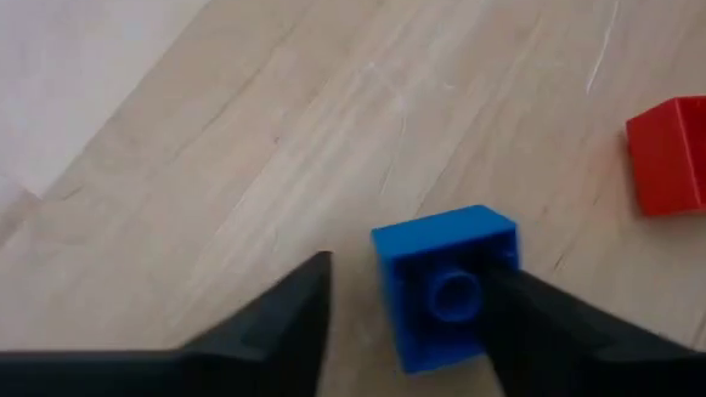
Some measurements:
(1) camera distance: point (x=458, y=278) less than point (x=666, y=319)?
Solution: yes
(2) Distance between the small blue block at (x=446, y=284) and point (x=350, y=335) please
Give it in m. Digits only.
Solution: 0.035
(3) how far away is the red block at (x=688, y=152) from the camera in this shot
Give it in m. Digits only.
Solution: 0.106
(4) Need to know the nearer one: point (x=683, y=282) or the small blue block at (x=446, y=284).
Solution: small blue block at (x=446, y=284)
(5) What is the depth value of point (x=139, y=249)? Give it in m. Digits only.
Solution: 0.114
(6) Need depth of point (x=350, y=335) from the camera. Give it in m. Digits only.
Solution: 0.113
